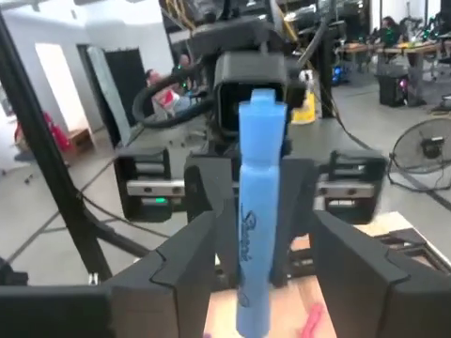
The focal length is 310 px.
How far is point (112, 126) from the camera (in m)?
5.40
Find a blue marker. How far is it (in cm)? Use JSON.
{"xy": [262, 113], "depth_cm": 12.0}
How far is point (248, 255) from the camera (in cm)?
13.9
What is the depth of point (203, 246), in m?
0.08
